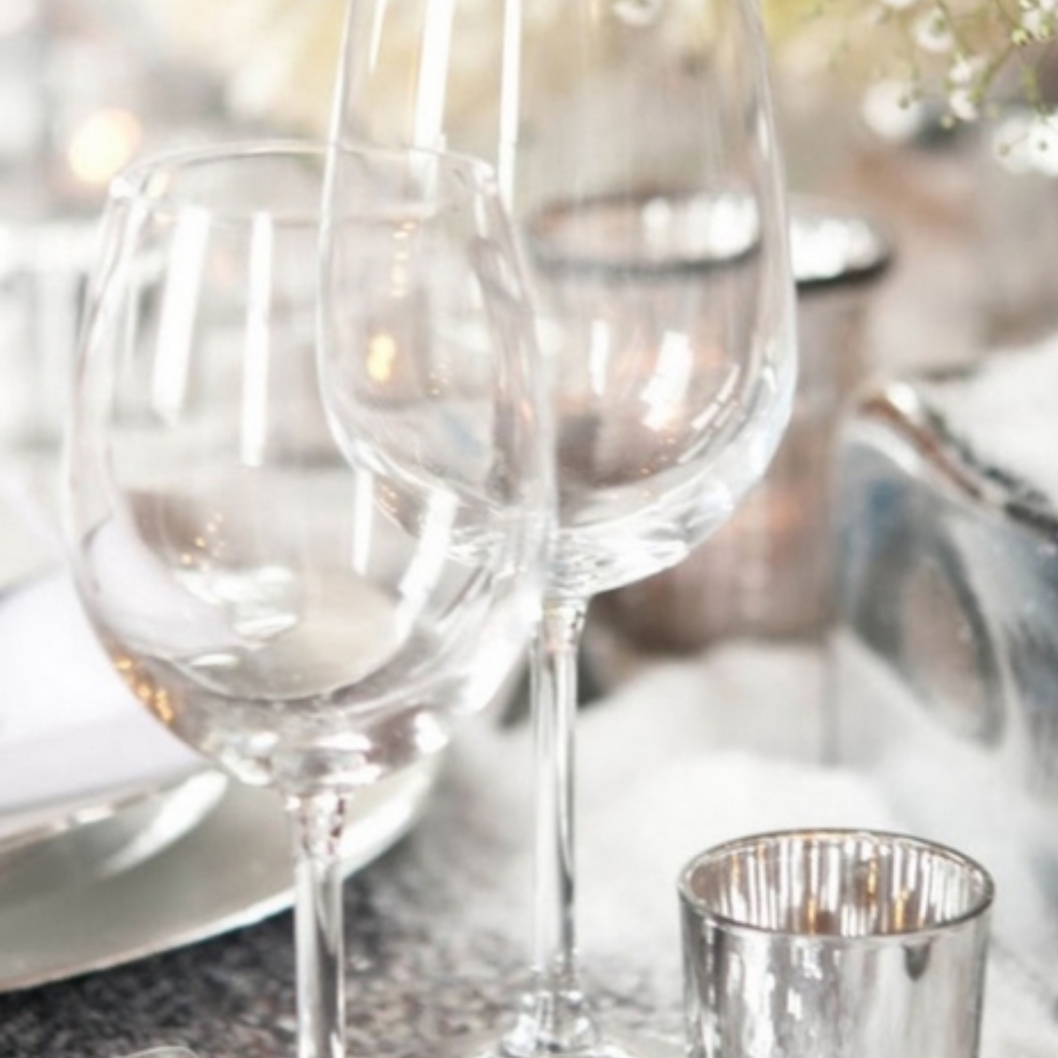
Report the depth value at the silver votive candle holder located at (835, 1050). Approx. 718 millimetres
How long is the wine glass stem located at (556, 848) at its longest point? Approx. 79 millimetres
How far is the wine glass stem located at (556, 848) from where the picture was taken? Approx. 794 millimetres
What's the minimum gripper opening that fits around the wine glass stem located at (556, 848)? Approx. 6 millimetres
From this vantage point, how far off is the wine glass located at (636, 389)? Approx. 785 millimetres
